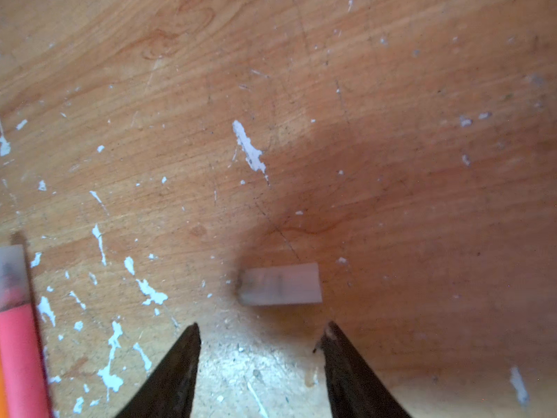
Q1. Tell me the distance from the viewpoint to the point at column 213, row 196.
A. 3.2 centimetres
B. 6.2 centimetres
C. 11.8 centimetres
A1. C. 11.8 centimetres

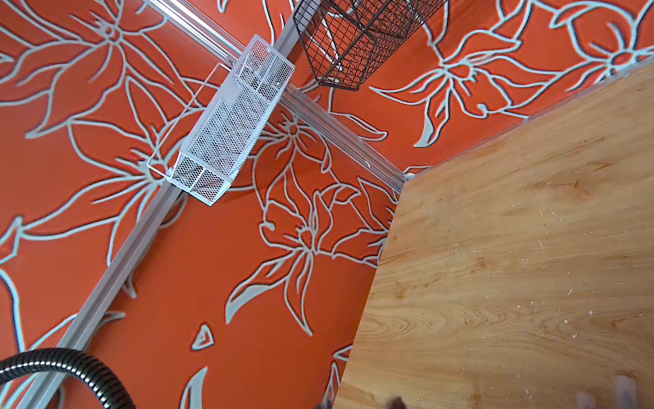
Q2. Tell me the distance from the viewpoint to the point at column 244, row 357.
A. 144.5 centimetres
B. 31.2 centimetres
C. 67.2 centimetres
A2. C. 67.2 centimetres

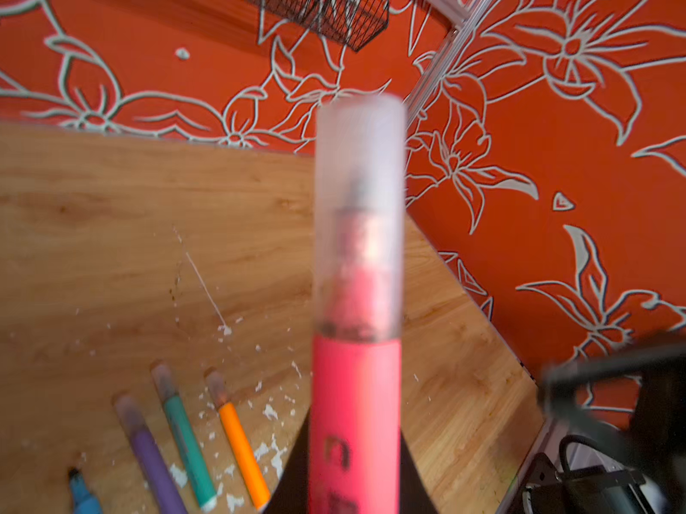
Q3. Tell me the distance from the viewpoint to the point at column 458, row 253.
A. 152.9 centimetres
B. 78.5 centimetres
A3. B. 78.5 centimetres

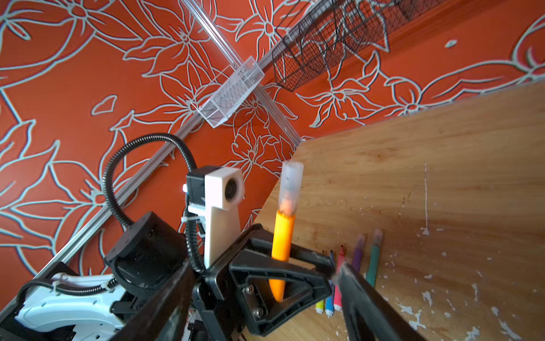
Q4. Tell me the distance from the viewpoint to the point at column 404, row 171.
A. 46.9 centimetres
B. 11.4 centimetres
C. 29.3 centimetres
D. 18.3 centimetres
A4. A. 46.9 centimetres

